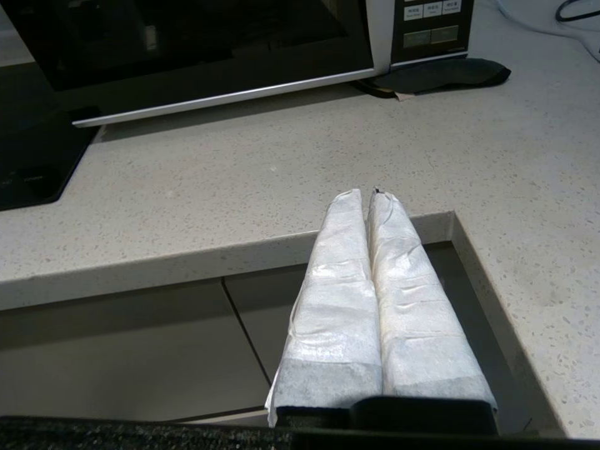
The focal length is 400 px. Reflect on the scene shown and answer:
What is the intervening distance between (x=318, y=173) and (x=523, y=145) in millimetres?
205

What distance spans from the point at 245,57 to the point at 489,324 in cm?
36.9

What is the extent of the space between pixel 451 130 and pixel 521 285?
20.2 cm

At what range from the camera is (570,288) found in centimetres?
27.6

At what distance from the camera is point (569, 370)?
238 mm

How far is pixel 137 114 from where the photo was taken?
481mm

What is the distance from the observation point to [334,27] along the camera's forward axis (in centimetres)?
44.4

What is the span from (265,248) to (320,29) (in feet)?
0.86

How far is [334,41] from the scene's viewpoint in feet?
1.49

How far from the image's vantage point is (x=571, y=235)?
0.30 m

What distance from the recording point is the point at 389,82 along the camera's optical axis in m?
0.49

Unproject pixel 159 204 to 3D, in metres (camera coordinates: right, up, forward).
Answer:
(-0.137, 0.020, 0.402)

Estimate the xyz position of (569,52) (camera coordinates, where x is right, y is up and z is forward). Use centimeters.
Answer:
(34.9, 22.3, 49.7)

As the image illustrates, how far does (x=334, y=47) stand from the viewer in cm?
45.6

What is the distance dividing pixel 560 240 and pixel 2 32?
930mm

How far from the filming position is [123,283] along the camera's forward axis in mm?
365

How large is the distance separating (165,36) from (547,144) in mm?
407

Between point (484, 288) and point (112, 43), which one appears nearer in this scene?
point (484, 288)

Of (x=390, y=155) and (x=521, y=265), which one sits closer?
(x=521, y=265)

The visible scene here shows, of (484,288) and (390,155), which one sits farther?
(390,155)

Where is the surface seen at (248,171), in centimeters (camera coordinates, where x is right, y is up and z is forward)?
(-5.3, 5.5, 41.9)
